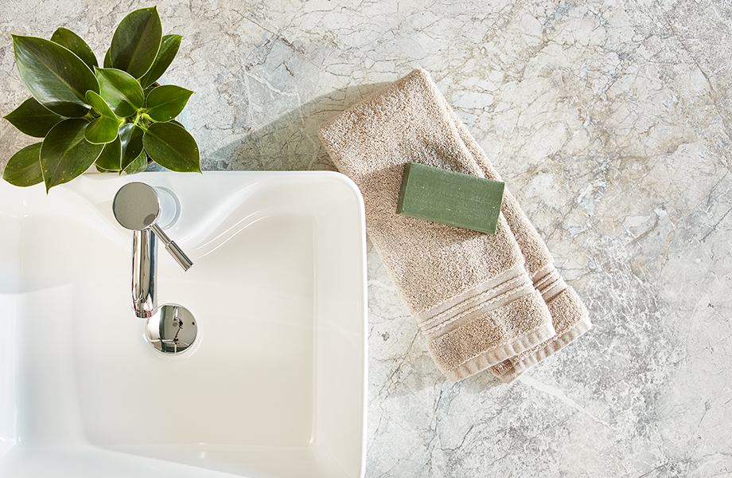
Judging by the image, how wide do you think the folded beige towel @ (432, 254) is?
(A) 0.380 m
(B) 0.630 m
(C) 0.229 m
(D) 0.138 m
D
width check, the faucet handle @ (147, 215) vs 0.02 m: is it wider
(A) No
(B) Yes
B
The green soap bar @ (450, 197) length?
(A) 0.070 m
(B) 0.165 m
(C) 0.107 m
C
